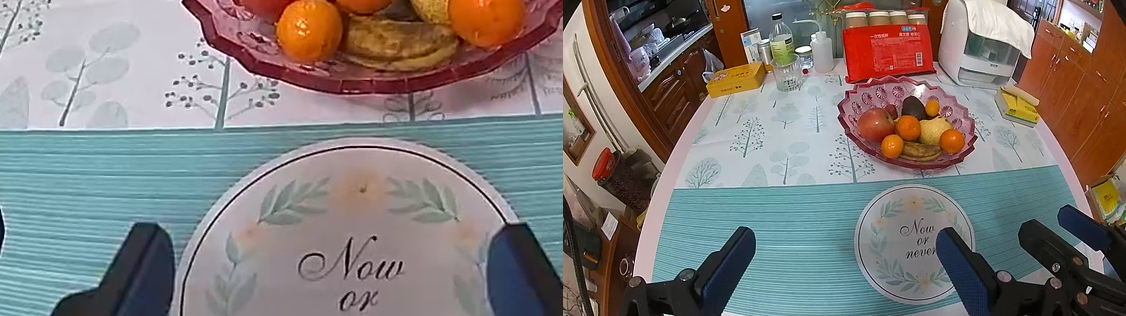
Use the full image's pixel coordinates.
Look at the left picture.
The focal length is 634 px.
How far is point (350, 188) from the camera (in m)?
0.375
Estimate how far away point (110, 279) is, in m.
0.099
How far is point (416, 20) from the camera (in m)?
0.411
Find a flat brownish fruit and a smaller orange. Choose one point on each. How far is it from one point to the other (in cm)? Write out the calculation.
Flat brownish fruit: pixel (400, 40), depth ≈ 38.0 cm
Smaller orange: pixel (310, 26), depth ≈ 38.2 cm
Difference across the image ≈ 5.6 cm
Depth difference = 38.2 - 38.0 = 0.2 cm
Distance = sqrt(difference across the image^2 + depth difference^2) = sqrt(5.6^2 + 0.2^2) = 5.6 cm
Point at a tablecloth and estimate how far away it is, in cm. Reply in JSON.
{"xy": [80, 19], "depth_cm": 51.8}
